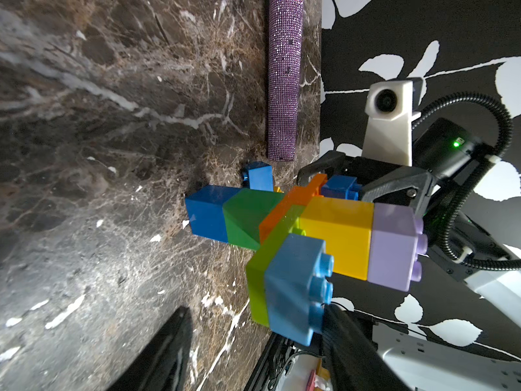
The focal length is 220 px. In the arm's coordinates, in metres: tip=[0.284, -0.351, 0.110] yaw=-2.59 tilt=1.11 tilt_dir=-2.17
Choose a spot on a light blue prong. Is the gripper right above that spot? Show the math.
Light blue prong: pixel (295, 287)
Where the gripper would land: (124, 267)
Error right in the picture ≈ 0.003 m
Error up in the picture ≈ 0.014 m, ignoring height (the point only appears below the landing spot because of the viewpoint)
Picture right, in the arm's axes = (cos(yaw), sin(yaw)) = (cos(-2.59), sin(-2.59)) = (-0.852, -0.524)
Picture up, in the arm's axes = (-sin(yaw), cos(yaw)) = (0.524, -0.852)
Move = error right × picture right + error up × picture up = 0.003 × (-0.852, -0.524) + 0.014 × (0.524, -0.852) = (0.005, -0.013) m
Target = tip + move = (0.284, -0.351) + (0.005, -0.013) = (0.289, -0.364) m
Distance to move = √(0.005² + (-0.013)²) = 0.014 m
Lined up (within 0.02 m)? 0.014 < 0.02, so yes
